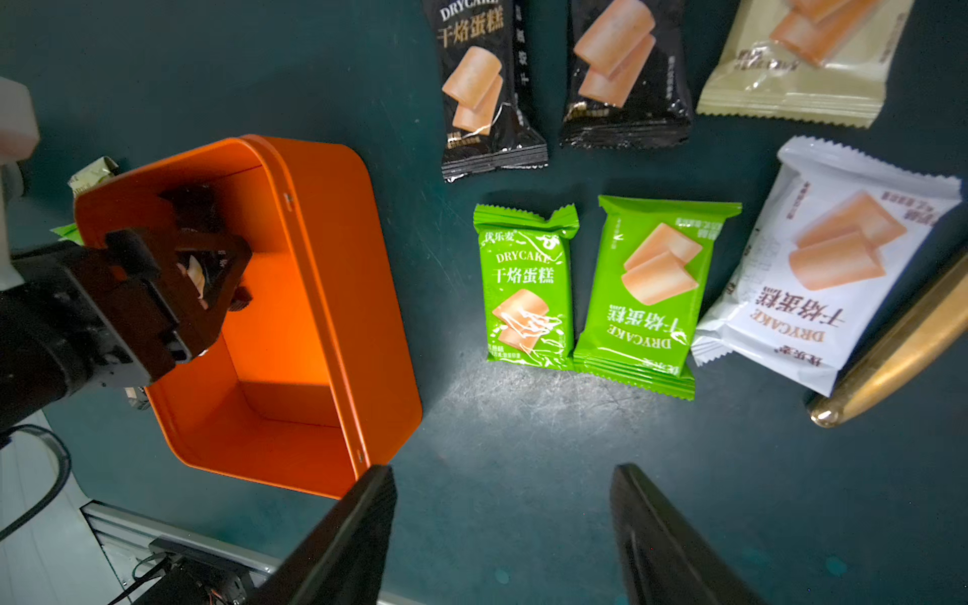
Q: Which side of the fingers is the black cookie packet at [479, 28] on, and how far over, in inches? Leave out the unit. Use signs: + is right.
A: -0.4
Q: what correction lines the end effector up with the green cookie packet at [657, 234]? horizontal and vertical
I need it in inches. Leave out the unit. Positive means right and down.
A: [2.5, -1.8]
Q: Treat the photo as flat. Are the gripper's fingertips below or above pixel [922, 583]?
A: above
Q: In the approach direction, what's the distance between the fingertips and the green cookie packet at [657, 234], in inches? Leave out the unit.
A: 3.0
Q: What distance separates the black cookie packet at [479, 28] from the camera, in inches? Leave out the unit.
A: 5.7
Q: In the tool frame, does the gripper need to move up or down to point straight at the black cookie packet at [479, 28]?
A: up
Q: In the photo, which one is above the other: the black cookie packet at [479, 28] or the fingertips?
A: the black cookie packet at [479, 28]
